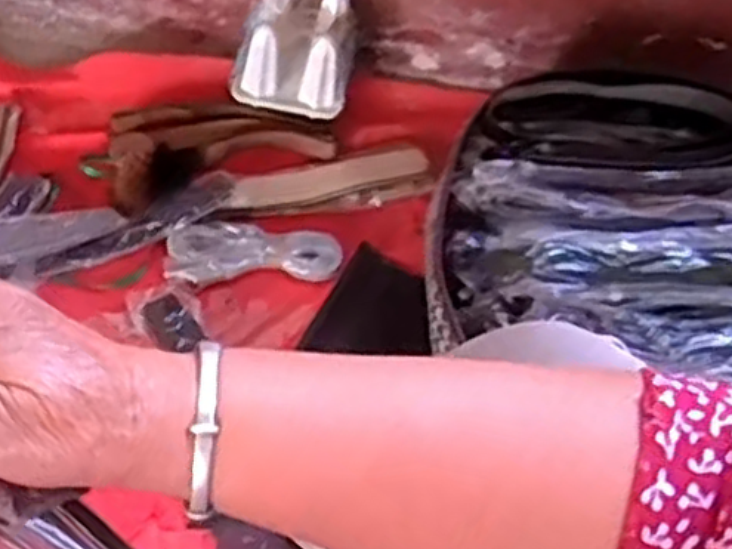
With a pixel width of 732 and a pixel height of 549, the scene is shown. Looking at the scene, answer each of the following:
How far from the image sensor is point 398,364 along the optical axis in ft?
1.115

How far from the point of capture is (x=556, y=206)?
2.703 feet

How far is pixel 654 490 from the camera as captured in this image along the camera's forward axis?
31.5cm

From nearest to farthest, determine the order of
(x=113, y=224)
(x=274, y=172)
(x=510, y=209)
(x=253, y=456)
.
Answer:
(x=253, y=456) < (x=510, y=209) < (x=113, y=224) < (x=274, y=172)

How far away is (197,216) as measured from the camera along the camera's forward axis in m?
0.947

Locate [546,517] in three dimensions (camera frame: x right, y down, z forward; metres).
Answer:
(0.056, 0.079, 0.311)

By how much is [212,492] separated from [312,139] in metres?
0.783

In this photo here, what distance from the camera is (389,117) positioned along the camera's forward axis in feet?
3.541

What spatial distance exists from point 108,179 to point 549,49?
19.63 inches

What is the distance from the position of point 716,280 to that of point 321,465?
1.863ft

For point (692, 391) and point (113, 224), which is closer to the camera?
point (692, 391)

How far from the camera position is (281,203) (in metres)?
1.022

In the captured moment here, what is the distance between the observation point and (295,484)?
0.302 meters

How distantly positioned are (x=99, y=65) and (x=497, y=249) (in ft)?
1.645

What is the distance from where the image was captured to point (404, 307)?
101.0 cm

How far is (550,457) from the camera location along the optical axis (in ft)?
1.034

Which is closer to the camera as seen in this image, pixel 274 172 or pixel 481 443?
pixel 481 443

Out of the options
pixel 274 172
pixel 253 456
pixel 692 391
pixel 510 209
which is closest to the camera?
pixel 253 456

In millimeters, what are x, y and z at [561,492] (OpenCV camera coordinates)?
(61, 70, 312)

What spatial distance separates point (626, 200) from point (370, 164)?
297 mm

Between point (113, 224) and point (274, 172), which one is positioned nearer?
point (113, 224)

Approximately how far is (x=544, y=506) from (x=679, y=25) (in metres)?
0.851

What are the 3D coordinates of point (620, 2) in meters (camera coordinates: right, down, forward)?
(0.253, -0.278, 1.037)
